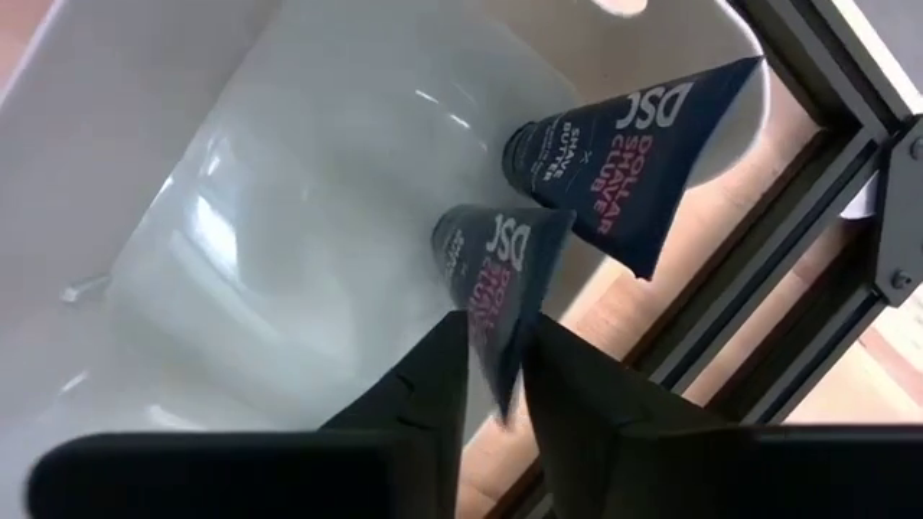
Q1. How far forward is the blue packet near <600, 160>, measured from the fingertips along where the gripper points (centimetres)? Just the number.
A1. 2.7

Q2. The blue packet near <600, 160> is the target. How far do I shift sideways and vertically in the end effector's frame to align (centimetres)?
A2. right by 2.6 / up by 3.6

